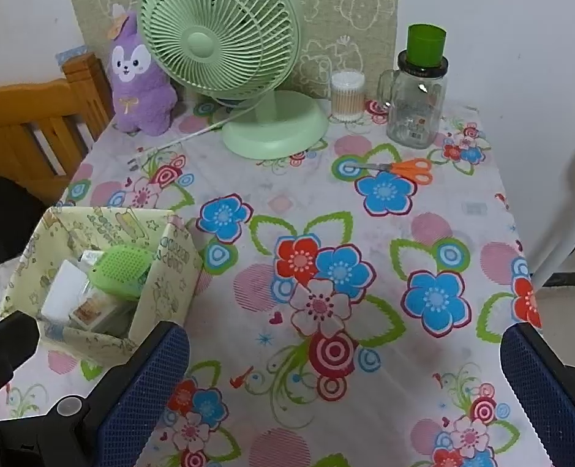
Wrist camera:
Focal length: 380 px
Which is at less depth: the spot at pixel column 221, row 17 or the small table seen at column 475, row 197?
It looks like the spot at pixel column 221, row 17 is nearer.
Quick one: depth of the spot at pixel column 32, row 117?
Roughly 71.2cm from the viewpoint.
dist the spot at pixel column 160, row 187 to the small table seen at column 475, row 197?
Roughly 45.8cm.
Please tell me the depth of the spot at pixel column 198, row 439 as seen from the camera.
32.8cm.
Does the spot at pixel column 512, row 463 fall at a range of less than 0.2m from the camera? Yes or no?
No
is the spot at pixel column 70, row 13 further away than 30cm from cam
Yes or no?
Yes
